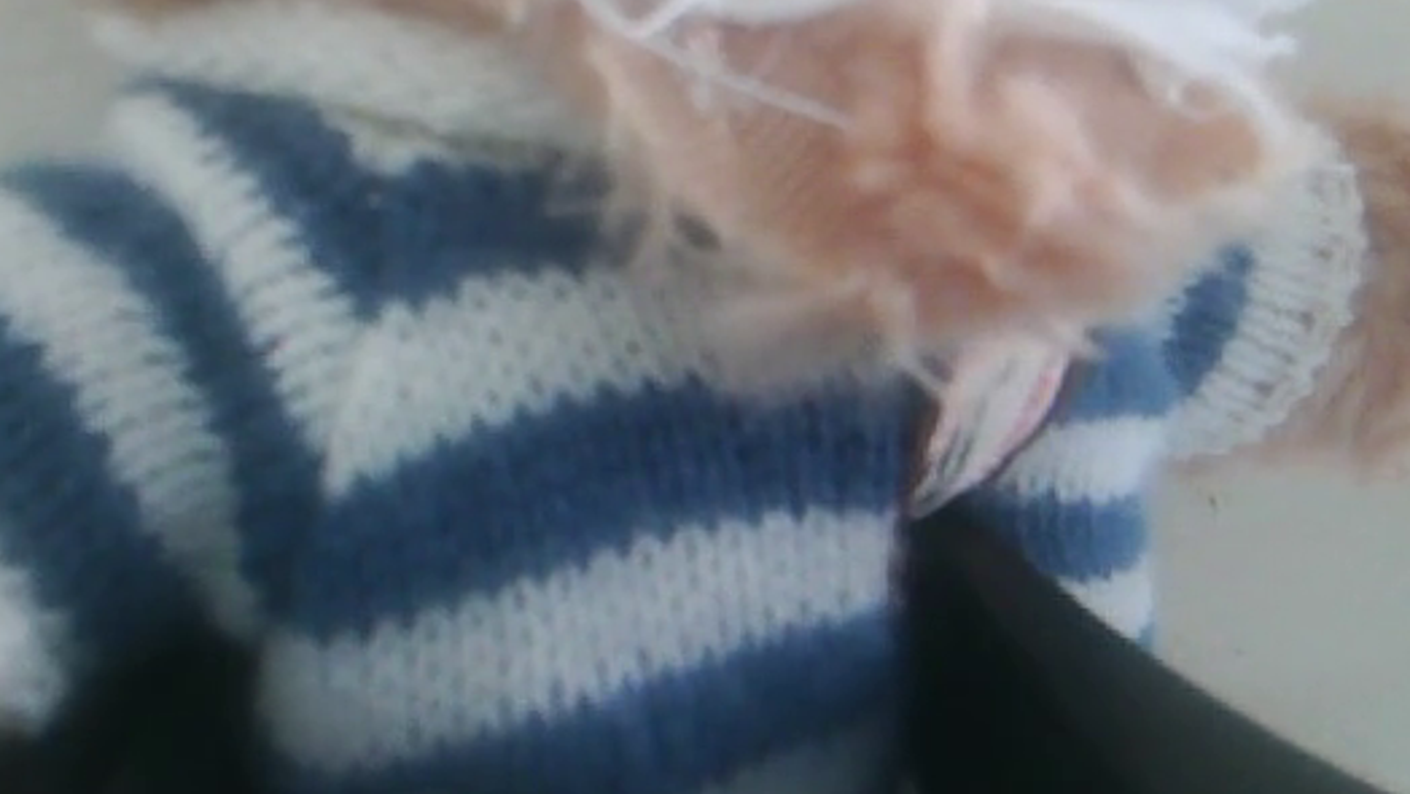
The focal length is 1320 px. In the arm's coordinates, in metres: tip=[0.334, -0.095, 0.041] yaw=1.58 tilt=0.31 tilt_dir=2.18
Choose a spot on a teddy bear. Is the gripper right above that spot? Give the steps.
Teddy bear: at (383, 302)
Where the gripper would land: (616, 621)
Gap right in the image ≈ -0.023 m
Gap up in the image ≈ 0.035 m
Image right, in the arm's axes = (cos(yaw), sin(yaw)) = (cos(1.58), sin(1.58)) = (-0.009, 1.000)
Image up, in the arm's axes = (-sin(yaw), cos(yaw)) = (-1.000, -0.009)
Move = gap right * image right + gap up * image up = -0.023 * (-0.009, 1.000) + 0.035 * (-1.000, -0.009) = (-0.035, -0.023) m
New position = tip + move = (0.334, -0.095) + (-0.035, -0.023) = (0.299, -0.118) m
Length of the move = sqrt((-0.035)^2 + (-0.023)^2) = 0.042 m
Lined up (within 0.02 m)? 0.042 >= 0.02, so no
